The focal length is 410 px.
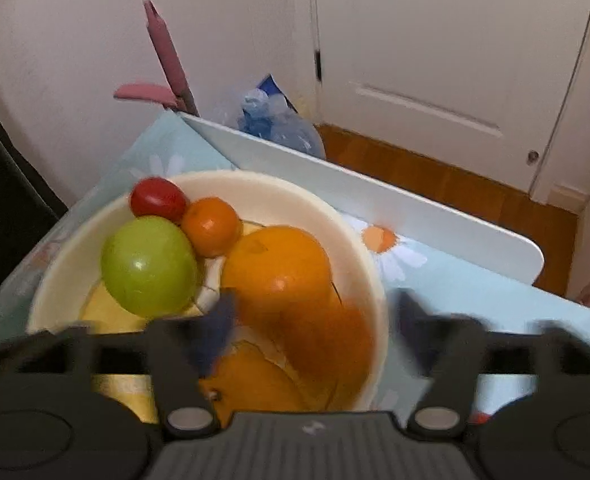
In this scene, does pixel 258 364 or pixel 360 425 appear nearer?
pixel 360 425

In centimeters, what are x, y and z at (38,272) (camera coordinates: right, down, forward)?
(-16.6, 2.5, 23.5)

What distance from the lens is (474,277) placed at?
241 mm

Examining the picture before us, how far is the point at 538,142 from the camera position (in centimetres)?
105.9

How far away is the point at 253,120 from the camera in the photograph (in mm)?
880

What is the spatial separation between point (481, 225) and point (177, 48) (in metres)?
0.85

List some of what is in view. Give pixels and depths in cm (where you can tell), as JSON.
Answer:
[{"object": "red tomato", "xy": [157, 196], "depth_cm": 24.1}, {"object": "cream bowl", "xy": [364, 258], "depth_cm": 22.0}, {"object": "small tangerine", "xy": [211, 225], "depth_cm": 24.6}, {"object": "blurred orange", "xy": [336, 341], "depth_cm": 19.0}, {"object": "water bottle", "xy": [273, 116]}, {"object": "white board", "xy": [364, 190], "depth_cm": 25.4}]

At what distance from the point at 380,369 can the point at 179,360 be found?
0.13 metres

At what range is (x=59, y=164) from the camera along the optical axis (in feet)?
2.34

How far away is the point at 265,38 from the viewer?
1106mm

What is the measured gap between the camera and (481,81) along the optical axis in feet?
3.36

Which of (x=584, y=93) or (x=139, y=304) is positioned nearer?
(x=139, y=304)

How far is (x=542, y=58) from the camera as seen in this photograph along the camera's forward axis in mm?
861

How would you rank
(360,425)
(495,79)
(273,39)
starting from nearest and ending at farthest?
(360,425)
(495,79)
(273,39)

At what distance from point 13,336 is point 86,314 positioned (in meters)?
0.06

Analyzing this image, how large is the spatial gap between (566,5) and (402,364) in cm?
97.6

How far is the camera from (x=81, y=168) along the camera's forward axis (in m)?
0.77

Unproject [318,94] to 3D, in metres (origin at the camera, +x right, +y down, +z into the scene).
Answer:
(0.082, -0.502, 1.398)
